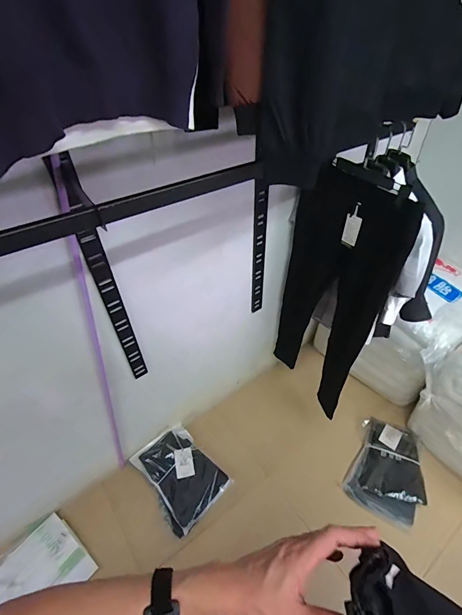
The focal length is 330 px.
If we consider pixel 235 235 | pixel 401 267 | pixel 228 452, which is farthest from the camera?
pixel 228 452

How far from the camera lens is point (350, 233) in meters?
1.01

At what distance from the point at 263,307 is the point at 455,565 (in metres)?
1.23

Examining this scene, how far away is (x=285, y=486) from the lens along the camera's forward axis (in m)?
1.48

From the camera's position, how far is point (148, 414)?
4.905 feet

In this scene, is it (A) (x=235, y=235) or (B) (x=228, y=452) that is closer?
(A) (x=235, y=235)

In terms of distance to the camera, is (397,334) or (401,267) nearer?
(401,267)

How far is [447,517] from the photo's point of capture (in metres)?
1.35

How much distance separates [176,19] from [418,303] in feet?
3.40

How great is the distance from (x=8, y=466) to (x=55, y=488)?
277 millimetres

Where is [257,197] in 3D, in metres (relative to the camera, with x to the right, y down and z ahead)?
(0.086, -0.356, 1.056)

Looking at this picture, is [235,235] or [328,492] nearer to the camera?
[235,235]

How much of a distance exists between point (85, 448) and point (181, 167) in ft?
3.57

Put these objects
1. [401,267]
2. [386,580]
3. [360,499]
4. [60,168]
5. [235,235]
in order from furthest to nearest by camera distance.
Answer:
1. [360,499]
2. [235,235]
3. [401,267]
4. [60,168]
5. [386,580]

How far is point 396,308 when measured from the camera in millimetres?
1068

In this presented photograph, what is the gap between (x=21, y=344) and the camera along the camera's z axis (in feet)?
2.97

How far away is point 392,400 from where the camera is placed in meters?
1.69

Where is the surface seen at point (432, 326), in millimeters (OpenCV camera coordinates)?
(848, 78, 1375)

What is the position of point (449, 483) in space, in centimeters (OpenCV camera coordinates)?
(95.0, 76.3, 142.2)

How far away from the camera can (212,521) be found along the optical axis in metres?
1.38

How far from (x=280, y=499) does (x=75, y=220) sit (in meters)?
1.43

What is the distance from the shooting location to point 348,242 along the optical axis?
3.374 feet

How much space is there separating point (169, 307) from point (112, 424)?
0.53m
